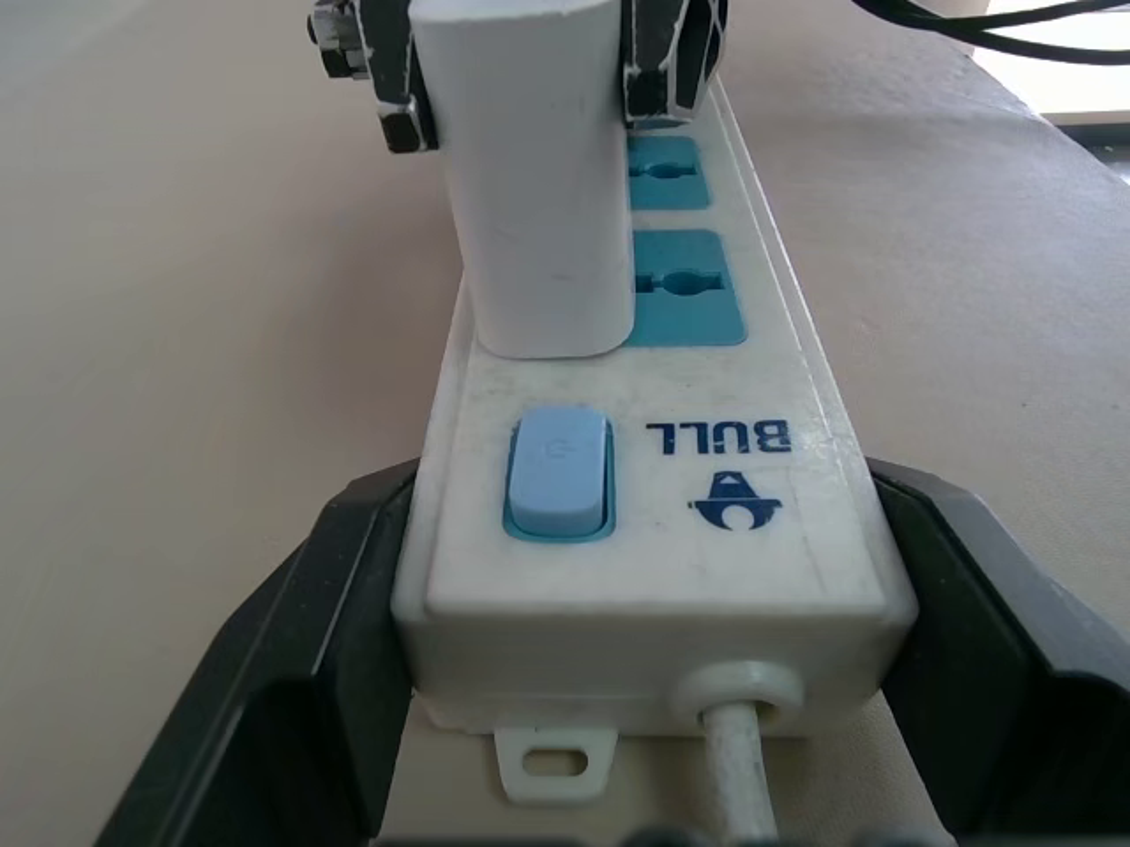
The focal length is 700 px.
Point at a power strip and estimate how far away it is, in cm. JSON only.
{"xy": [744, 581], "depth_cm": 7.6}
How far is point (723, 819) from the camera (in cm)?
6.7
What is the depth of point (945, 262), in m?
0.170
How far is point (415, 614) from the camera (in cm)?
7.4
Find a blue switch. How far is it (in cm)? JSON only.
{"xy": [558, 463], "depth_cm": 8.6}
